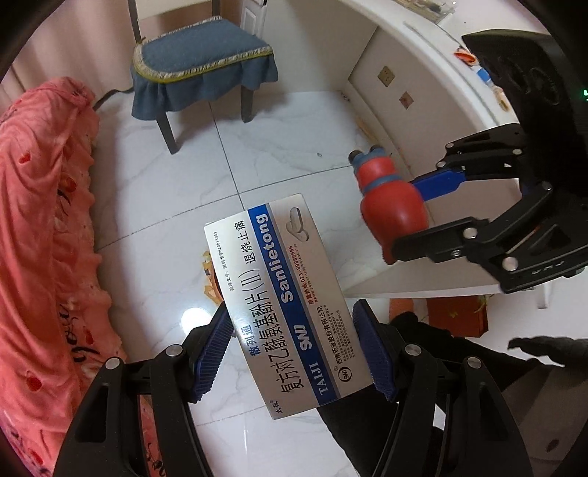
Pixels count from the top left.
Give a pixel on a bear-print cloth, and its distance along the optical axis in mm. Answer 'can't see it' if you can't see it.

can't see it

Where in the image do you see a flat glossy carton, and how far from the camera (in mm)? Answer 'can't see it' if you can't see it.

(283, 305), 102 mm

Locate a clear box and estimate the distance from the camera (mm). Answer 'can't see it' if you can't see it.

can't see it

